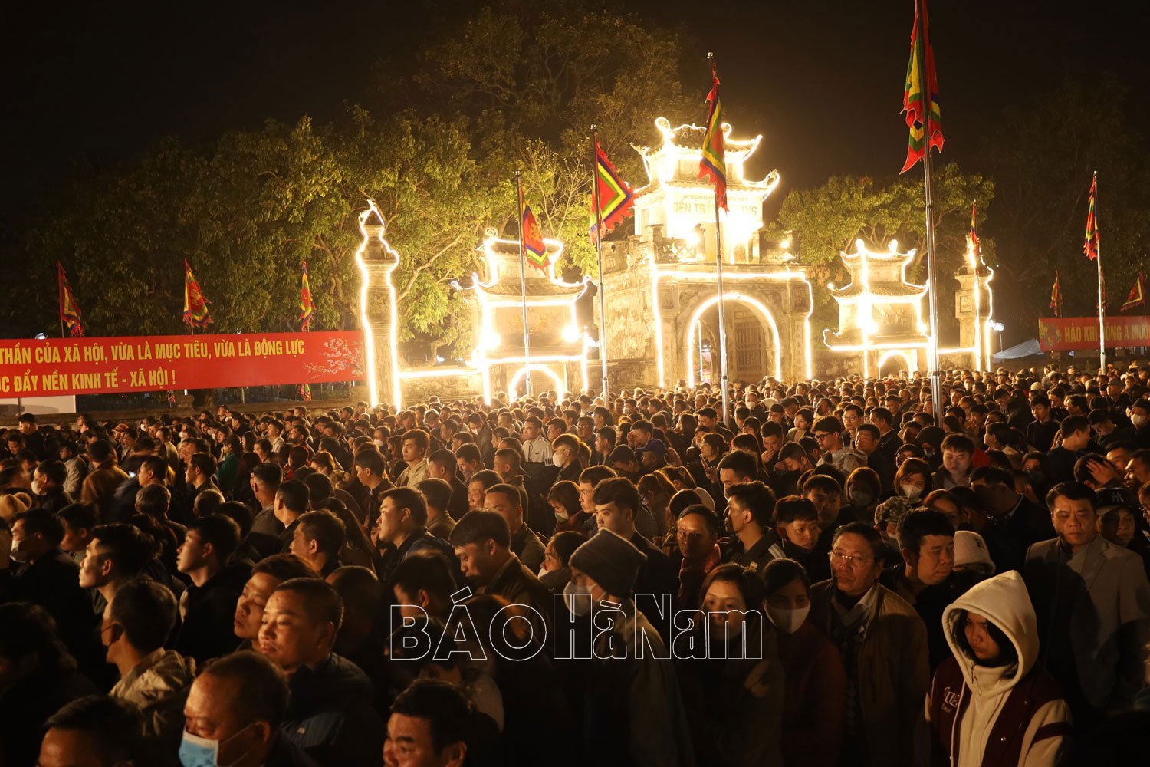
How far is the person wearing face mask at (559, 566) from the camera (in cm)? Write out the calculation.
Edges: (575, 531), (550, 591)
True size ~ 33.8 cm
Size in the image = sqrt((575 - 550)**2 + (591 - 531)**2) = 65 px
Focal length ~ 890 px
Distance from the camera = focal length * true size / size in the image = 890 * 33.8 / 65 = 462.8 cm
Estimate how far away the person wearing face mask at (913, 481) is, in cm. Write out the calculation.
Edges: (913, 457), (913, 505)
True size ~ 35.0 cm
Size in the image = 505 - 457 = 48 px
Distance from the camera = focal length * true size / size in the image = 890 * 35.0 / 48 = 649.0 cm
